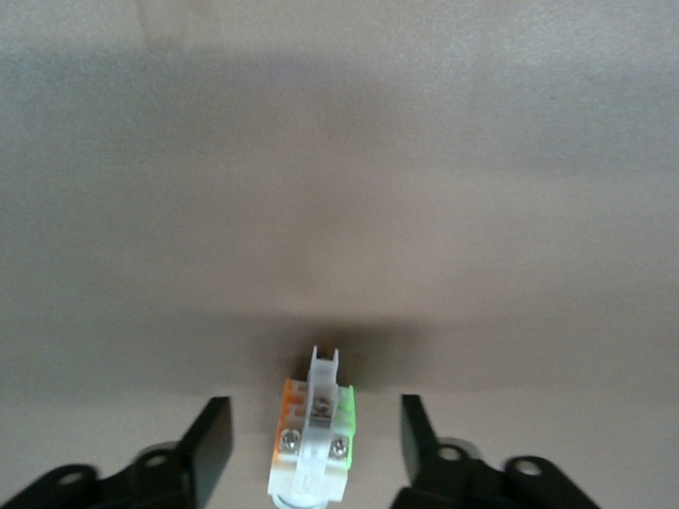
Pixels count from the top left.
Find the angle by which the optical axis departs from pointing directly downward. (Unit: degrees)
24
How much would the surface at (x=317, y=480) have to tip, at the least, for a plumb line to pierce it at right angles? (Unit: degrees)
3
